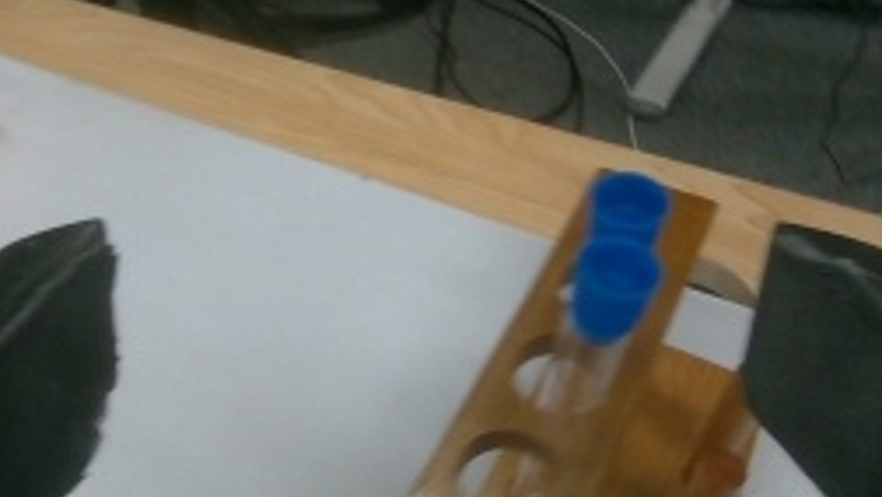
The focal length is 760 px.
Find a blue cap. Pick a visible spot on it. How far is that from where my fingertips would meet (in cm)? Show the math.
Where the fingertips would meet: at (412, 263), depth ≈ 11.2 cm
Blue cap: at (617, 271), depth ≈ 15.3 cm
Forward = object depth − fingertip depth = 15.3 − 11.2 = 4.1 cm
Right of the fingertips ≈ 4.5 cm
Down from the fingertips ≈ 0.4 cm
Total distance = √(forward² + right² + down²) = √(4.1² + 4.5² + 0.4²) = 6.1 cm
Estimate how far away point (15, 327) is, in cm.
6.6
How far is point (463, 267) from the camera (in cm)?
31.8
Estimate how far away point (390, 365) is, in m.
0.287
